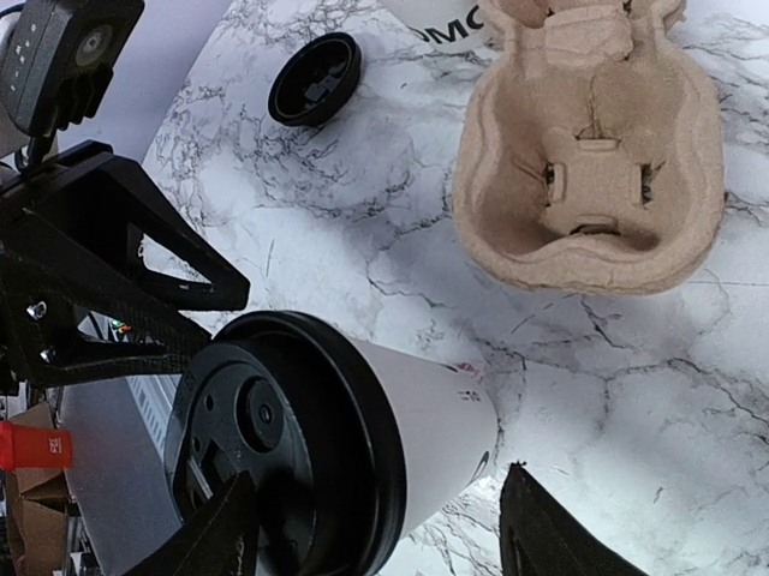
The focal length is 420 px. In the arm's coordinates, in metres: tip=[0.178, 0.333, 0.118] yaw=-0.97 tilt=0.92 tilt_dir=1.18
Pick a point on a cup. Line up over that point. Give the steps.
Cup: at (449, 24)
Where the gripper would land: (379, 494)
Error right in the image ≈ 0.005 m
Error up in the image ≈ 0.230 m
Image right, in the arm's axes = (cos(yaw), sin(yaw)) = (cos(-0.97), sin(-0.97)) = (0.565, -0.825)
Image up, in the arm's axes = (-sin(yaw), cos(yaw)) = (0.825, 0.565)
Move = error right × image right + error up × image up = 0.005 × (0.565, -0.825) + 0.230 × (0.825, 0.565) = (0.193, 0.126) m
Goal = tip + move = (0.178, 0.333) + (0.193, 0.126) = (0.371, 0.459) m
Distance to move = √(0.193² + 0.126²) = 0.230 m
Lined up already (within 0.02 m)? 0.230 ≥ 0.02, so no
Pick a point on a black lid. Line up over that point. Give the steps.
Black lid: at (314, 87)
Where the gripper would land: (379, 494)
Error right in the image ≈ -0.127 m
Error up in the image ≈ 0.265 m
Image right, in the arm's axes = (cos(yaw), sin(yaw)) = (cos(-0.97), sin(-0.97)) = (0.565, -0.825)
Image up, in the arm's axes = (-sin(yaw), cos(yaw)) = (0.825, 0.565)
Move = error right × image right + error up × image up = -0.127 × (0.565, -0.825) + 0.265 × (0.825, 0.565) = (0.147, 0.255) m
Goal = tip + move = (0.178, 0.333) + (0.147, 0.255) = (0.325, 0.588) m
Distance to move = √(0.147² + 0.255²) = 0.294 m
Lined up already (within 0.02 m)? 0.294 ≥ 0.02, so no
